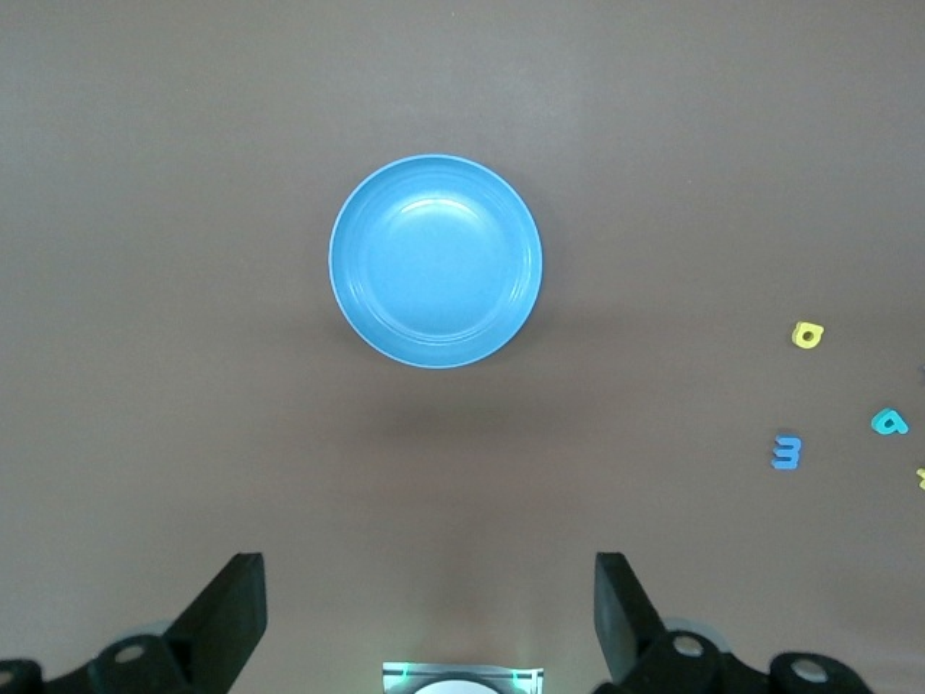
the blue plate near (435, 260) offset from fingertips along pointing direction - 38.4 cm
